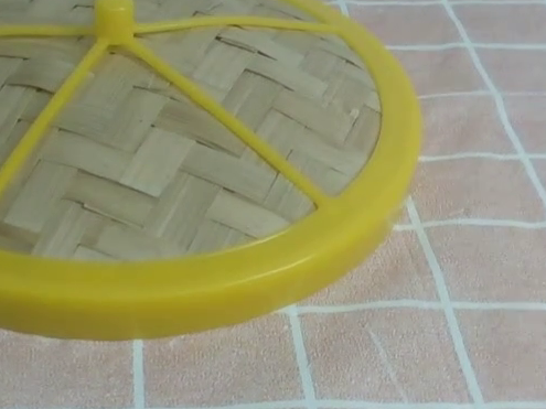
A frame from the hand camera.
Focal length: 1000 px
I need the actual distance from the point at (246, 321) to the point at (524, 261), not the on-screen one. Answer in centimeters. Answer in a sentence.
The 3D distance between the point at (246, 321) and the point at (524, 261) comes to 9.6 centimeters.
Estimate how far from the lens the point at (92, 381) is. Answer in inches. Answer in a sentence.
Looking through the camera, the point at (92, 381) is about 10.9 inches away.
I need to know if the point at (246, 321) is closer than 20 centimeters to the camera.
No.
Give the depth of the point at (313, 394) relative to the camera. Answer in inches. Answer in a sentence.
The range from the camera to the point at (313, 394) is 11.1 inches.
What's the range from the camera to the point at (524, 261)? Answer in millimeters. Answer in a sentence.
The range from the camera to the point at (524, 261) is 337 millimeters.
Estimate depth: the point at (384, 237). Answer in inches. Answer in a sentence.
The point at (384, 237) lies at roughly 13.2 inches from the camera.
